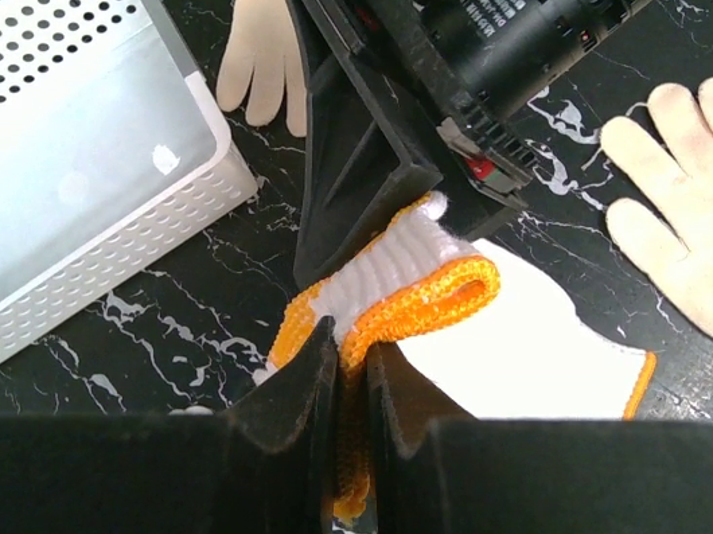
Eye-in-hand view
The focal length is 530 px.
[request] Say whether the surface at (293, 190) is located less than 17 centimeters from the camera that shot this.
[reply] No
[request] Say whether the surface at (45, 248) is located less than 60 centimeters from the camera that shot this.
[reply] Yes
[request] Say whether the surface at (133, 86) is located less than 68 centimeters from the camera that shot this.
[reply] Yes
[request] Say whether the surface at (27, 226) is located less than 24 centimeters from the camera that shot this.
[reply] No
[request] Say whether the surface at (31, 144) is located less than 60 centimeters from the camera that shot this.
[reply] Yes
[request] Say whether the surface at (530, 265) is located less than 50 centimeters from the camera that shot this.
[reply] Yes
